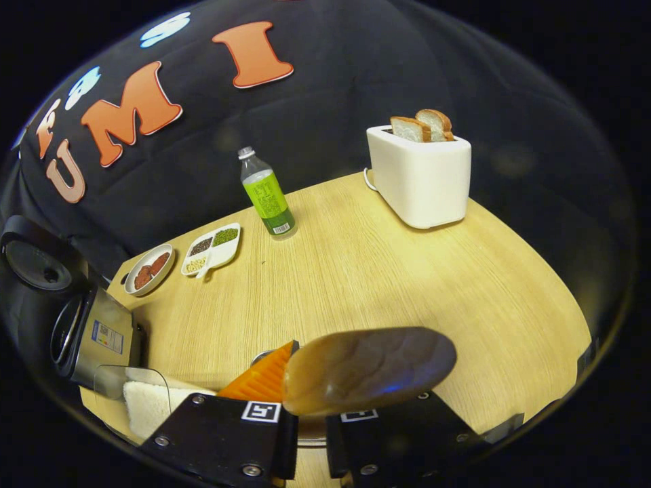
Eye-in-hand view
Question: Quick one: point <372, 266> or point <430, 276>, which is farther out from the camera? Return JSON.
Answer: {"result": "point <372, 266>"}

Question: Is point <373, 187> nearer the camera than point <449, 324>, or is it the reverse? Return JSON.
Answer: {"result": "point <449, 324>"}

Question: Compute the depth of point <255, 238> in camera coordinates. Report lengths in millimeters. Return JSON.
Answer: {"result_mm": 452}

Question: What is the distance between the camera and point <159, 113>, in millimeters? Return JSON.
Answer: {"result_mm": 343}

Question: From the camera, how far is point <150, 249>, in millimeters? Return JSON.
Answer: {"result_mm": 626}

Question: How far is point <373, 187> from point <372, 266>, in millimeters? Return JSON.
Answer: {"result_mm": 251}

